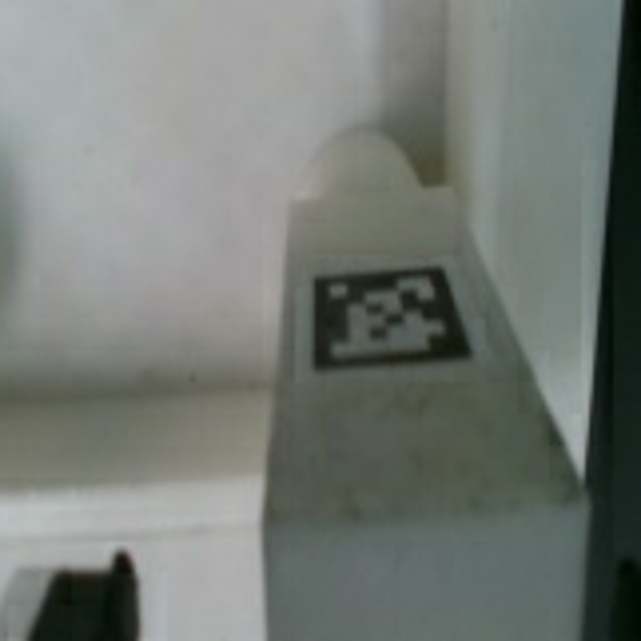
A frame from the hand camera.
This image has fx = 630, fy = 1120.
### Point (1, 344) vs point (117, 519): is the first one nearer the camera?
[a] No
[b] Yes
a

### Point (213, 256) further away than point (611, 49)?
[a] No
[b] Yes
b

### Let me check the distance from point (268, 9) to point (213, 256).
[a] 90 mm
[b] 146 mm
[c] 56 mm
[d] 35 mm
d

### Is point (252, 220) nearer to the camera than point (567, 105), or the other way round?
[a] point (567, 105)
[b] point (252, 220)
a

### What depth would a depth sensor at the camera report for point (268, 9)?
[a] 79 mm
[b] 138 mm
b

